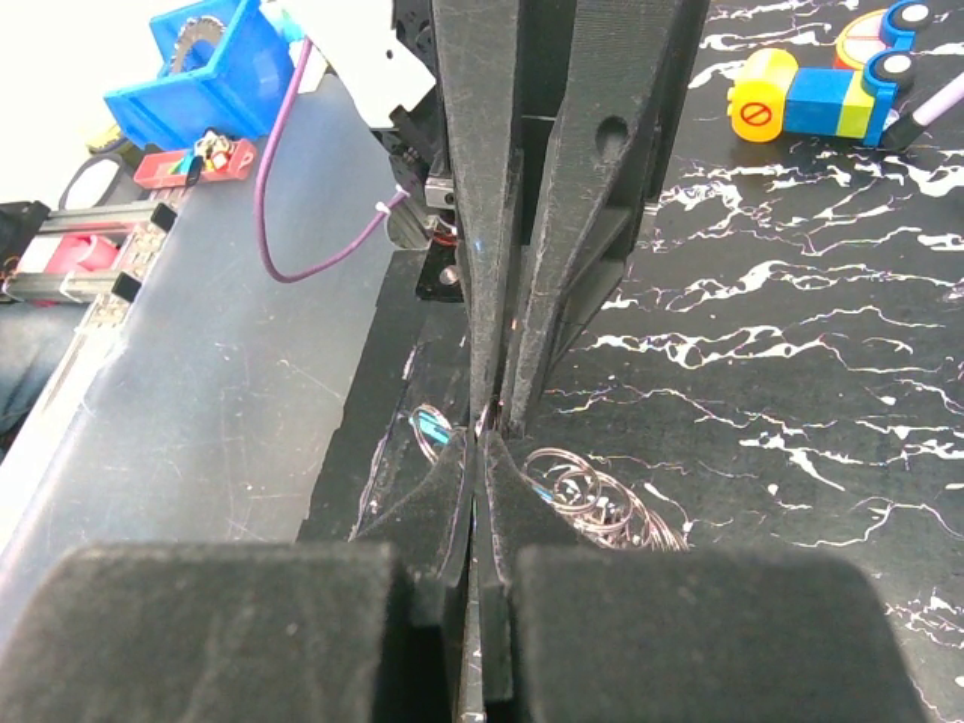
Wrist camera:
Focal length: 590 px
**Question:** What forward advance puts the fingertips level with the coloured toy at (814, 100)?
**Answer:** 0.345 m

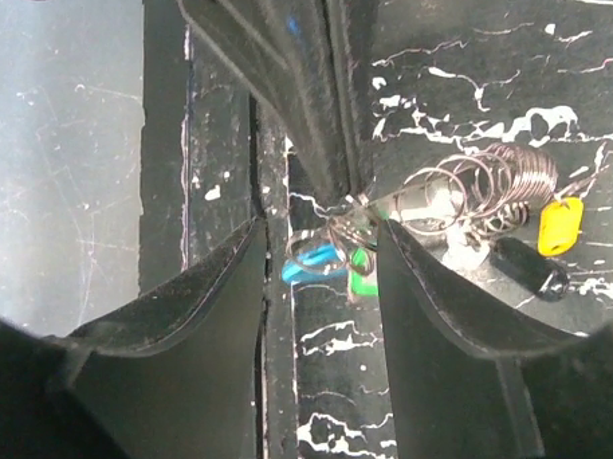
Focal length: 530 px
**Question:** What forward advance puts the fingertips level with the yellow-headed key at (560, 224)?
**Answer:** 0.082 m

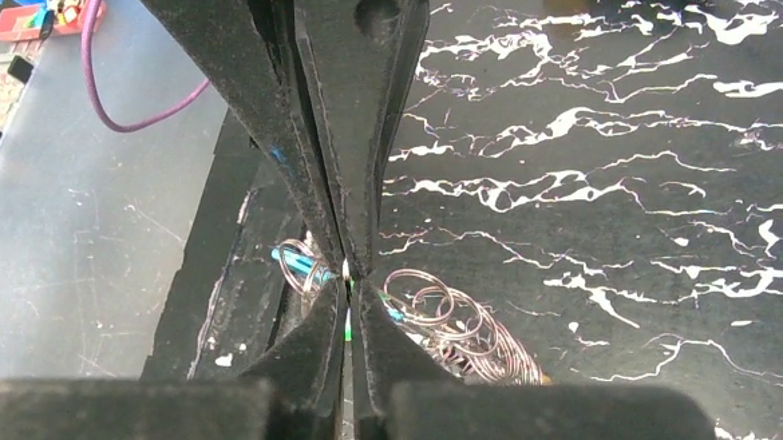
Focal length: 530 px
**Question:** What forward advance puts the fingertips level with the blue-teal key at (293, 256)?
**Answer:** 0.196 m

